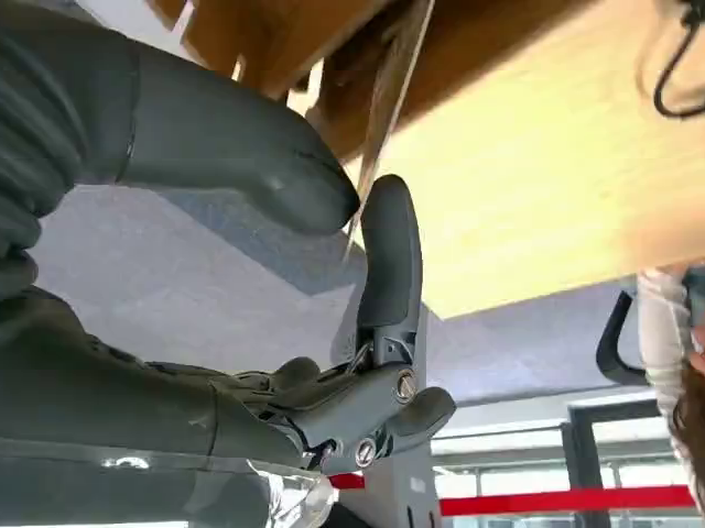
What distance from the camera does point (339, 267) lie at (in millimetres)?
2105

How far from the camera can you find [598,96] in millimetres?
318

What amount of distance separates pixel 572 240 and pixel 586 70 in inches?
7.85

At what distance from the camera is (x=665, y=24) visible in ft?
0.886

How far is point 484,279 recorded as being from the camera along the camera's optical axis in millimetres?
525

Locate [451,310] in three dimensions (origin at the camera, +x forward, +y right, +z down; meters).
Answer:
(0.586, 0.122, 0.058)

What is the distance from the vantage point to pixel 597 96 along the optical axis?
0.318 m

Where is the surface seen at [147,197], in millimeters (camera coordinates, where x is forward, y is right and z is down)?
(1738, -741, -241)

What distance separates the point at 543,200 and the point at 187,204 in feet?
5.116

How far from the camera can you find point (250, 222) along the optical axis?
1.842m

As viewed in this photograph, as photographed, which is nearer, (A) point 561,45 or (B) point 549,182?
(A) point 561,45

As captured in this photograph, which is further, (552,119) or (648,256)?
(648,256)

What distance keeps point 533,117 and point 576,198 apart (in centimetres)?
10.9

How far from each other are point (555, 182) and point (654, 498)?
127.4 centimetres

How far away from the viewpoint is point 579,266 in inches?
19.64

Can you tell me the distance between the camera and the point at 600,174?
38.3 cm

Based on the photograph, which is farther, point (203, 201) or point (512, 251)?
point (203, 201)

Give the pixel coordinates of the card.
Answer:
(390, 95)
